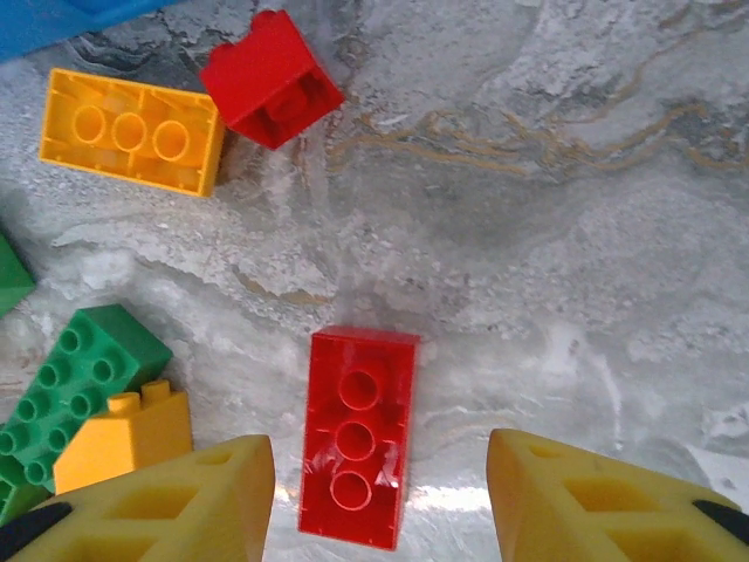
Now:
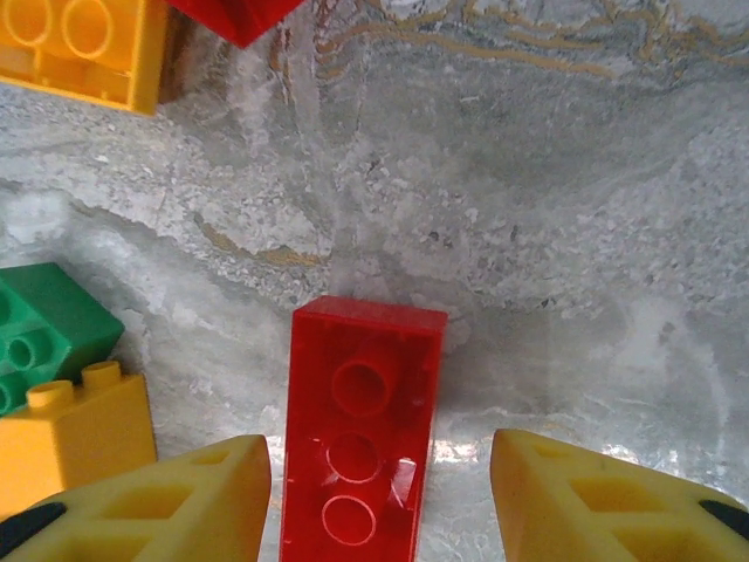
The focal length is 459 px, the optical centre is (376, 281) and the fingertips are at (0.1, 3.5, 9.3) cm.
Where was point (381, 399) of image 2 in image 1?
[375, 397]
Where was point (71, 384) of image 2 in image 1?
[138, 395]
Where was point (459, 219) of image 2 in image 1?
[427, 269]
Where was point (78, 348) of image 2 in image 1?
[142, 368]
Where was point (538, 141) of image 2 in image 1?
[480, 215]
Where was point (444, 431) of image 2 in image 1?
[420, 426]
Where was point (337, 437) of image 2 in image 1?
[342, 425]
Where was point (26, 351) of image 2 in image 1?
[106, 369]
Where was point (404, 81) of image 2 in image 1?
[387, 174]
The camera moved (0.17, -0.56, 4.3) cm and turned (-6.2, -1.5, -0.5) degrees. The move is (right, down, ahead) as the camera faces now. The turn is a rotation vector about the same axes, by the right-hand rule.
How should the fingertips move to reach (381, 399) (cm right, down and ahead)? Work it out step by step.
In image 1: (375, 397)
Lens distortion: small
With the camera's turn undone = (375, 397) rotated by (6.2, 1.5, 0.5) degrees = (386, 345)
Disparity in y = 345 - 399 = -54 px
Pixels from centre = 345 - 281 = 64 px
Depth = (focal length * move down - pixels from centre * move ahead) / disparity = (459 * (-0.56) - 64 * 4.3) / (-54) = (-257.04 - 275.2) / (-54) = -532.24 / (-54) = 9.9 cm
Right of the camera = (x - centre x) * depth / focal length = (381 - 376) * 9.9 / 459 = 0.1 cm
Down from the camera = (y - centre y) * depth / focal length = (399 - 281) * 9.9 / 459 = 2.5 cm
From the fingertips = (right, down, depth) - fingertips = (0.1, 2.5, 9.9) - (0.1, 3.5, 9.3) = (0.0, -1.0, 0.6) cm
Would the fingertips close on that exact spot? maybe
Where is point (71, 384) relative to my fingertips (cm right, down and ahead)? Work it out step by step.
In image 1: (138, 395)
Lens distortion: small
With the camera's turn undone = (138, 395) rotated by (6.2, 1.5, 0.5) degrees = (157, 340)
Disparity in x = 157 - 71 = 86 px
Pixels from centre = 157 - 376 = -219 px
Depth = (focal length * move right - pixels from centre * move ahead) / disparity = (459 * 0.17 - (-219) * 4.3) / 86 = (78.03 - (-941.7)) / 86 = 1019.73 / 86 = 11.9 cm
Right of the camera = (x - centre x) * depth / focal length = (71 - 376) * 11.9 / 459 = -7.9 cm
Down from the camera = (y - centre y) * depth / focal length = (384 - 281) * 11.9 / 459 = 2.7 cm
From the fingertips = (right, down, depth) - fingertips = (-7.9, 2.7, 11.9) - (0.1, 3.5, 9.3) = (-8.0, -0.8, 2.6) cm
Would the fingertips close on that exact spot? no
